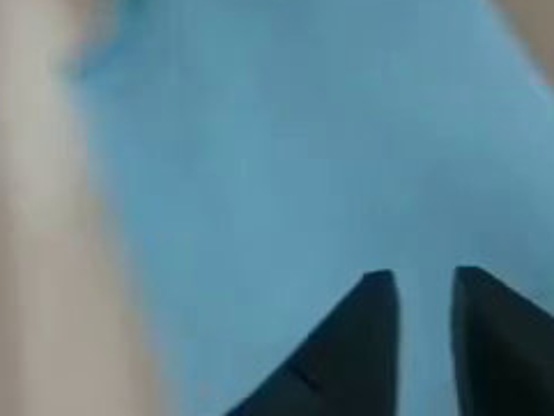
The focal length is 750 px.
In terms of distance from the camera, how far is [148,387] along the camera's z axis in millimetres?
191

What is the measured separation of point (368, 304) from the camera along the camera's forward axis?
9.0cm

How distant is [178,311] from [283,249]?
34 millimetres

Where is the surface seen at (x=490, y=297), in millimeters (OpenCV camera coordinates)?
(27, 11, 91)

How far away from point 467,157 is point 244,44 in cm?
8.1

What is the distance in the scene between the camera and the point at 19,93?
0.275 metres

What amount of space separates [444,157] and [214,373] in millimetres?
74

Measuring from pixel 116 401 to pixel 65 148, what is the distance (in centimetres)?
8.9

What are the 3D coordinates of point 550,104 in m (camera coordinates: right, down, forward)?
(0.057, -0.021, 0.148)

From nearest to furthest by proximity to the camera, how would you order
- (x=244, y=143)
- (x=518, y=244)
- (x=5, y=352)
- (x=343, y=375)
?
(x=343, y=375) → (x=518, y=244) → (x=244, y=143) → (x=5, y=352)

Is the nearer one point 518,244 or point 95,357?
point 518,244

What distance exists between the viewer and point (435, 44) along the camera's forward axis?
0.169 m

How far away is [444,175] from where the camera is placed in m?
0.157

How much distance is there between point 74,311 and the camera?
0.713ft

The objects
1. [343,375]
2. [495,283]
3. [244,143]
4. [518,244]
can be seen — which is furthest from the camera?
[244,143]

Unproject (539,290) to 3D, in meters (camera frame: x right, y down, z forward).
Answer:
(0.050, 0.016, 0.137)

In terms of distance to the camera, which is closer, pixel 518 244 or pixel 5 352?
pixel 518 244

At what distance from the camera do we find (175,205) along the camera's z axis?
0.205 metres

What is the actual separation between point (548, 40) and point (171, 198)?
10.7 cm

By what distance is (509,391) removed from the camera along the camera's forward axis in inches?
3.02

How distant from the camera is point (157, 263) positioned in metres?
0.203

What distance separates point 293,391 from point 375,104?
0.115 m
